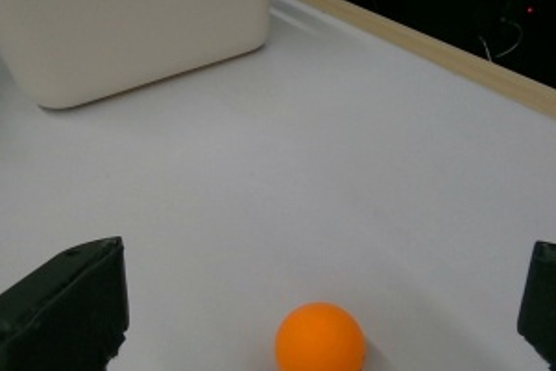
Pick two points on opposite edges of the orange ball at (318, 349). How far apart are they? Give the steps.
True span: about 3.7 cm
Opposite edges: (276, 349), (364, 349)
Apparent span = 364 - 276 = 88 px
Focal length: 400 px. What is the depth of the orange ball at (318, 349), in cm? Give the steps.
Distance = focal length * true span / apparent span = 400 * 3.7 / 88 = 16.8 cm
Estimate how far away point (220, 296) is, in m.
0.219
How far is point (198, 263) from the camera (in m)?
0.235
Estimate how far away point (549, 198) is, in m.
0.258
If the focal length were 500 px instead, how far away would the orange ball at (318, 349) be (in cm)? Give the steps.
Distance = focal length * true span / apparent span = 500 * 3.7 / 88 = 21.0 cm
